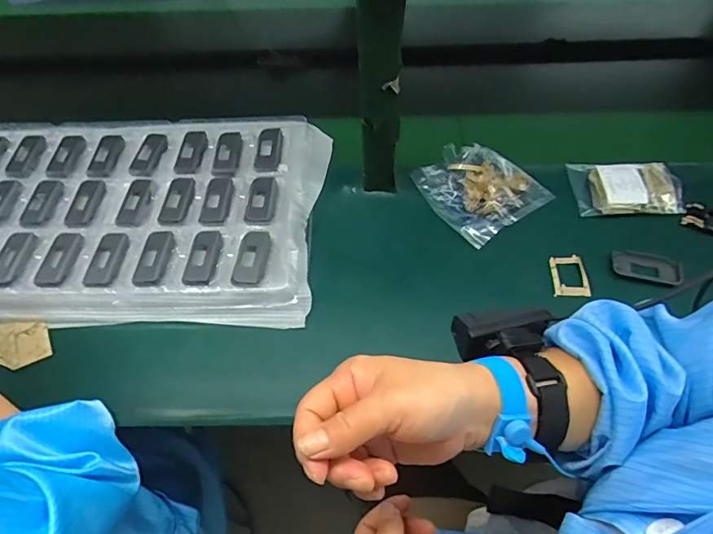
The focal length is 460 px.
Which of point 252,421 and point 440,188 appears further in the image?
point 440,188

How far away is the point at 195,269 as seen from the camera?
1.756ft

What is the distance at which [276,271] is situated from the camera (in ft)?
1.757

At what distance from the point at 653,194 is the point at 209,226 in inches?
22.49

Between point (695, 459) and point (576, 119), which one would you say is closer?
point (695, 459)

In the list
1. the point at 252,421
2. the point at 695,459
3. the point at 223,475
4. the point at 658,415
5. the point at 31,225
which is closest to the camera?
the point at 695,459

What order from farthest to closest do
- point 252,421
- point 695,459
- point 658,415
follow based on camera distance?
1. point 252,421
2. point 658,415
3. point 695,459

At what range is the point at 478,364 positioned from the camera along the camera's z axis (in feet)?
1.014

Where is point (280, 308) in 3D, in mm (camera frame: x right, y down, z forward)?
(-86, 48, 526)

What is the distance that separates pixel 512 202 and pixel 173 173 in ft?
1.504

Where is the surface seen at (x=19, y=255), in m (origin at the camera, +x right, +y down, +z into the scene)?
(-0.408, -0.014, 0.560)

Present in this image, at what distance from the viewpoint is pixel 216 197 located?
60.7cm

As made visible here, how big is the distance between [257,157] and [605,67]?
0.642m

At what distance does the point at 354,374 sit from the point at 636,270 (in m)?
0.431

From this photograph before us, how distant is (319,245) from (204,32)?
33.87 inches

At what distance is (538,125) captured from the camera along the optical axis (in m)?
0.756

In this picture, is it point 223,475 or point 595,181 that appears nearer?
point 595,181

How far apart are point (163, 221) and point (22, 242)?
17.0 cm

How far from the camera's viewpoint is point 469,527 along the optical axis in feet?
1.854

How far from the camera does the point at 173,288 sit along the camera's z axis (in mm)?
525

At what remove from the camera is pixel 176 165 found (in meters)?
0.641

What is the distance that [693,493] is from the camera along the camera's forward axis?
247 mm

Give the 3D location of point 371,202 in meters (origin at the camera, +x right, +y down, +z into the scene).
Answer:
(0.021, -0.088, 0.626)
